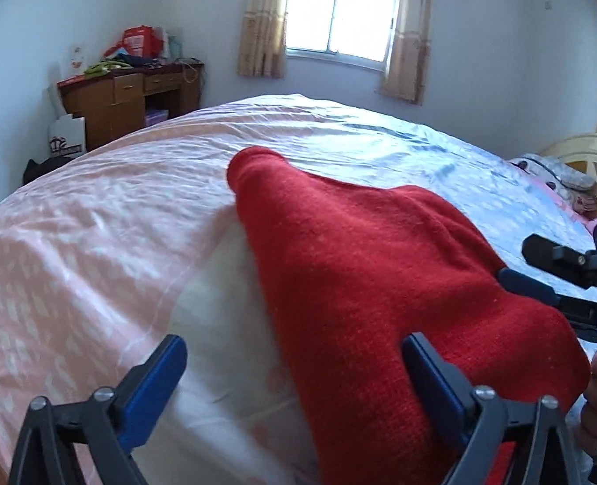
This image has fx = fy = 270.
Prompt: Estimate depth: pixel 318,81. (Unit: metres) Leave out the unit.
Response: 1.779

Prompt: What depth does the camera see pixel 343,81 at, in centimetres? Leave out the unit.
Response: 175.2

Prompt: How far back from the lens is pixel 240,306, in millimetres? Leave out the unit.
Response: 132

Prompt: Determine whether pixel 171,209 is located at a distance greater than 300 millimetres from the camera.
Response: no

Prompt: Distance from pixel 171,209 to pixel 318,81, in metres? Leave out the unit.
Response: 2.008

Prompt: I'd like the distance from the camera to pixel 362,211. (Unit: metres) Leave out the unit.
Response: 0.164

